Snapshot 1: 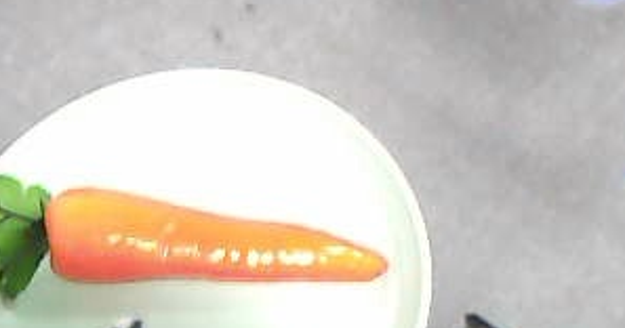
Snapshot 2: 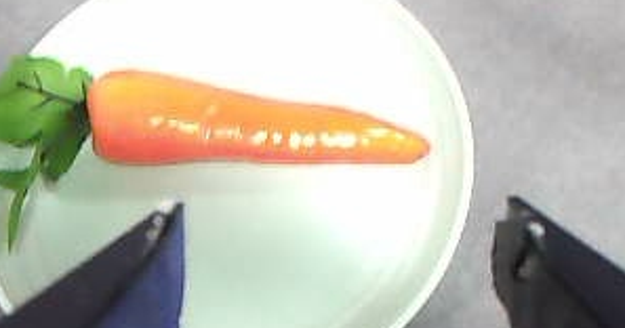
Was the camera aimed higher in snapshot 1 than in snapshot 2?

Yes

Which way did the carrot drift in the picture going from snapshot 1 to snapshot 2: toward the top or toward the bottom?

Toward the top

